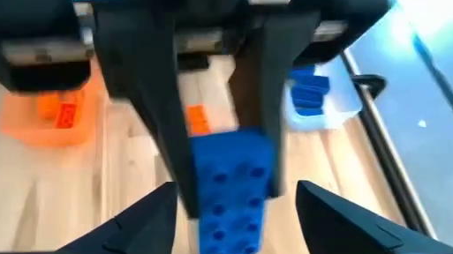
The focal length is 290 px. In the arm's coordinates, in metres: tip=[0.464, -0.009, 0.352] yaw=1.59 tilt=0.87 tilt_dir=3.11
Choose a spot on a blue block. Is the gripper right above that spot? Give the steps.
Blue block: pixel (234, 155)
Spot straight below the gripper: (235, 203)
Offset right in the picture ≈ -0.003 m
Offset up in the picture ≈ 0.014 m
Picture right, in the arm's axes = (cos(yaw), sin(yaw)) = (cos(1.59), sin(1.59)) = (-0.019, 1.000)
Picture up, in the arm's axes = (-sin(yaw), cos(yaw)) = (-1.000, -0.019)
Move = offset right * picture right + offset up * picture up = -0.003 * (-0.019, 1.000) + 0.014 * (-1.000, -0.019) = (-0.014, -0.003) m
New position = tip + move = (0.464, -0.009) + (-0.014, -0.003) = (0.450, -0.012) m
Distance to move = sqrt((-0.014)^2 + (-0.003)^2) = 0.014 m
Lined up (within 0.02 m)? 0.014 < 0.02, so yes
